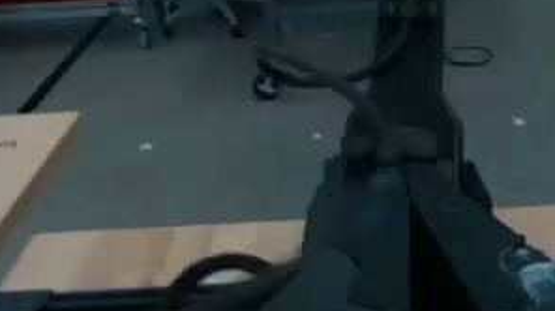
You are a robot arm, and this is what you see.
Q: quick q: point (x=207, y=62) under 400 centimetres from the cam?
A: Yep
Q: 400 centimetres: is point (x=314, y=111) farther than that from the camera?
A: Nope
Q: Which is at a greater distance from the camera, point (x=182, y=137) or point (x=212, y=2)?
A: point (x=212, y=2)
Q: How much is the distance from point (x=201, y=145) to point (x=270, y=132) in centimeters? Digits only.
A: 25
